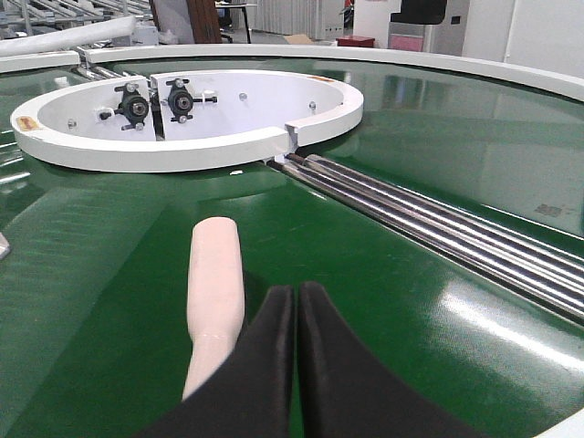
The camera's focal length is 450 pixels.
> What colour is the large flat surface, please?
Dark green
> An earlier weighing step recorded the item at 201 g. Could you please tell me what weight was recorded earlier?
201 g
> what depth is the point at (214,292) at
about 331 millimetres
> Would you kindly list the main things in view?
Pale strip-like object, metal rods, white curved frame, dark knobs, gripper finger
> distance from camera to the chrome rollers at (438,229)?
about 504 millimetres
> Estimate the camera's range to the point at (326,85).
about 1010 millimetres
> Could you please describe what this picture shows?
A dark gripper finger reaches over a glossy green surface with a pale pink, rounded strip-like object, a row of long metal rods and a large white curved frame with two dark knobs on it.
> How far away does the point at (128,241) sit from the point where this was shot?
about 487 millimetres
